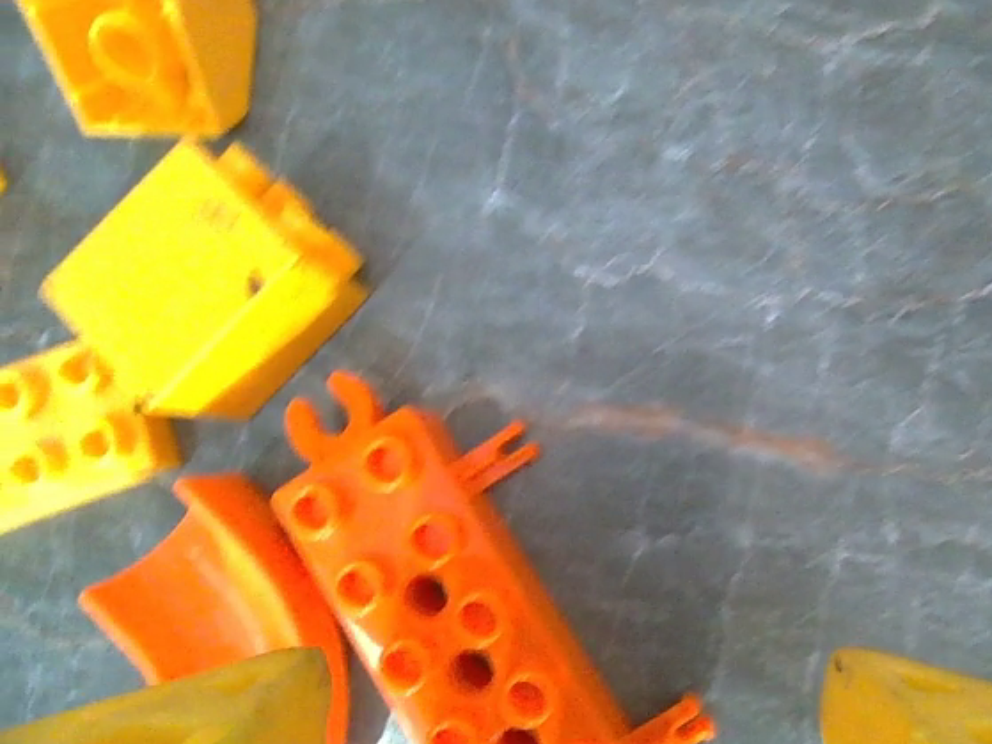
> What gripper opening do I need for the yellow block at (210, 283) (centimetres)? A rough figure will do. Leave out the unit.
5
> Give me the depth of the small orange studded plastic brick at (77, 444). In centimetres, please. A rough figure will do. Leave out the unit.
14
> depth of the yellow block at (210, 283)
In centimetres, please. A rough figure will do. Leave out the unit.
12
